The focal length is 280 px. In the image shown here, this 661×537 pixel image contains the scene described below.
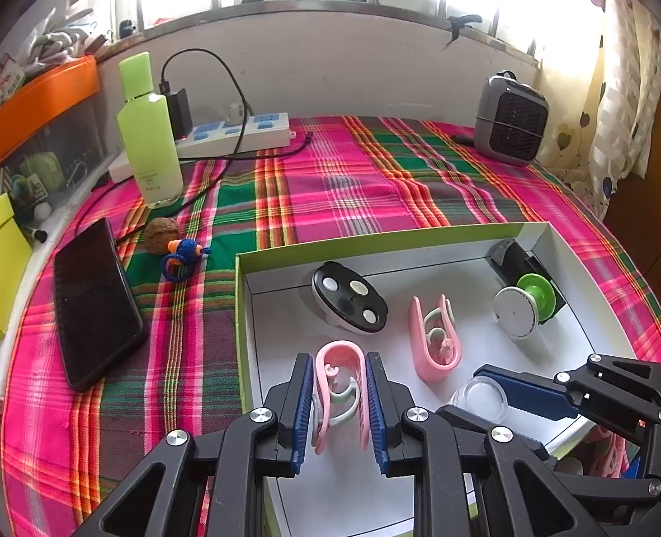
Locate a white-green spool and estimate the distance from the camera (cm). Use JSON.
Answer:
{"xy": [524, 304], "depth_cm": 13.1}

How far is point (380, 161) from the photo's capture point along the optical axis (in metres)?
0.297

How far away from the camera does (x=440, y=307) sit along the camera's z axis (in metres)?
0.146

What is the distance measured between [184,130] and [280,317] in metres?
0.294

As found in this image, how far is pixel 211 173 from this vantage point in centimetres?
27.5

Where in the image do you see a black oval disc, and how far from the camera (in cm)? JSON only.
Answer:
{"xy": [348, 302], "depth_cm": 14.1}

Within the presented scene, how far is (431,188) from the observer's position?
253 mm

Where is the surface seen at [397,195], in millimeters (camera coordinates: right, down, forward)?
(60, -67, 242)

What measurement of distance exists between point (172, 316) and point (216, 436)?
4.40 inches

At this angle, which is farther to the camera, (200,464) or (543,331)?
(543,331)

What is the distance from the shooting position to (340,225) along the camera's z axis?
212 mm

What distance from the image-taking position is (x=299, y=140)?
333mm

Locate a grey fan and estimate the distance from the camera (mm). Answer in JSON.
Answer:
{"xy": [511, 118], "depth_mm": 289}

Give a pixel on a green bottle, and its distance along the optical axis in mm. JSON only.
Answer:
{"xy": [149, 133], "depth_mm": 185}

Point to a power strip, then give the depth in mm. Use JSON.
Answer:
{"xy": [233, 132], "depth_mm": 298}

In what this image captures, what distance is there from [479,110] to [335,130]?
0.700 feet

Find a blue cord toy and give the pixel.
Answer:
(184, 256)

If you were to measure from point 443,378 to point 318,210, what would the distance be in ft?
0.514

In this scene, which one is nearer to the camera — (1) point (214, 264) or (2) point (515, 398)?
(2) point (515, 398)

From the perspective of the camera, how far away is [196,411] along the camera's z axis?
4.61 inches

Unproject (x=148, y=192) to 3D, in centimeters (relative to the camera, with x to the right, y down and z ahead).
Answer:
(-17.3, -7.6, 21.9)

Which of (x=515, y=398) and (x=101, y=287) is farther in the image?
(x=101, y=287)

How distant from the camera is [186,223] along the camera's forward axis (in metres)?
0.217
